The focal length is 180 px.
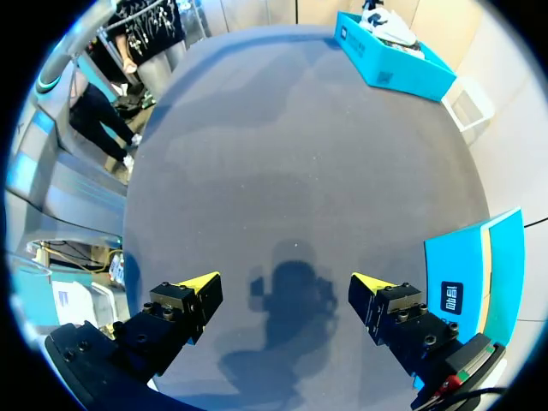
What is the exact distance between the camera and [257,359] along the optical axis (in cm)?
23.0

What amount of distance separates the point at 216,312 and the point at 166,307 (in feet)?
0.793

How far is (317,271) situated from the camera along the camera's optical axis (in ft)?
0.874

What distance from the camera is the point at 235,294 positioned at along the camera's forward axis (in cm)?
26.2

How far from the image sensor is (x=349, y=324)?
241 millimetres

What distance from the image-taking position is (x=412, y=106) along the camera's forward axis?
0.348 m

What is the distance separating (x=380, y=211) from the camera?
28.5cm

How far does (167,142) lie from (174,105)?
0.145m

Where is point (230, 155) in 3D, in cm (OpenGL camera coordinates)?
(-10.6, 10.5, -32.2)

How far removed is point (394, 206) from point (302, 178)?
0.175 m

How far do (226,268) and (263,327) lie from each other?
0.116 meters

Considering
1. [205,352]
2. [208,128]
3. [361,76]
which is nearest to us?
[205,352]

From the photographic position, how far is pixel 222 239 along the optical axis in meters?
0.284

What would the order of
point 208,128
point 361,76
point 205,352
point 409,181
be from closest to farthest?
point 205,352 < point 409,181 < point 208,128 < point 361,76

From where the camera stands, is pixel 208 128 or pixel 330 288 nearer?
pixel 330 288

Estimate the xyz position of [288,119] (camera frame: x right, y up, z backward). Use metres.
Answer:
(0.004, 0.187, -0.337)

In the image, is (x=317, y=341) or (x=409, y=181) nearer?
(x=317, y=341)

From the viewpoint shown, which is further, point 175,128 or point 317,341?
point 175,128

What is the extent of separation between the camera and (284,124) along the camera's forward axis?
334 millimetres

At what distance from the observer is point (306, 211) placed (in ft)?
0.953

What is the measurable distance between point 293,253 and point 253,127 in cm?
25.6

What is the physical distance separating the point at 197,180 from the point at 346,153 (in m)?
0.287

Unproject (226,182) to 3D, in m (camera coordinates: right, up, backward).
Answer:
(-0.107, 0.050, -0.308)
